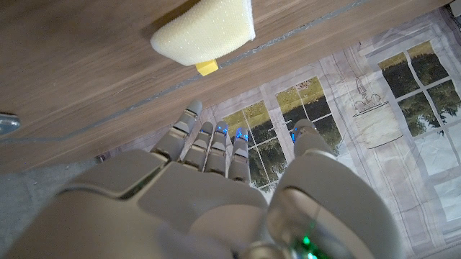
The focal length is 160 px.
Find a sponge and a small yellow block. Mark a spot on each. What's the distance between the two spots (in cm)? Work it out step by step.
Sponge: pixel (205, 32), depth ~ 15.8 cm
Small yellow block: pixel (207, 66), depth ~ 21.8 cm
Gap in the image plane ~ 1.0 cm
Depth gap = 21.8 - 15.8 = 6.0 cm
Total distance = sqrt(gap in the image plane**2 + depth gap**2) = sqrt(1.0**2 + 6.0**2) = 6.1 cm
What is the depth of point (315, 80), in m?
0.526
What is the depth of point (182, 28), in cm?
14.6
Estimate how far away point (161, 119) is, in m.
0.451
